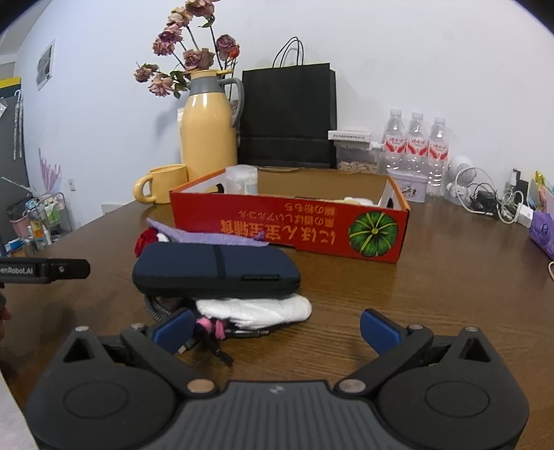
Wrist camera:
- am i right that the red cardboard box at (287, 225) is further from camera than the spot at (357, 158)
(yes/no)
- no
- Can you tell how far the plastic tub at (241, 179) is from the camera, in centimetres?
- about 40.7 cm
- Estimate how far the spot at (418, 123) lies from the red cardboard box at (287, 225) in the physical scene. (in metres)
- about 0.535 m
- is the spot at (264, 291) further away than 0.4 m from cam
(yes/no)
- no
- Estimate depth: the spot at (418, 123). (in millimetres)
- about 555 mm
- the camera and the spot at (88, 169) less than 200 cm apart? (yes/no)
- yes
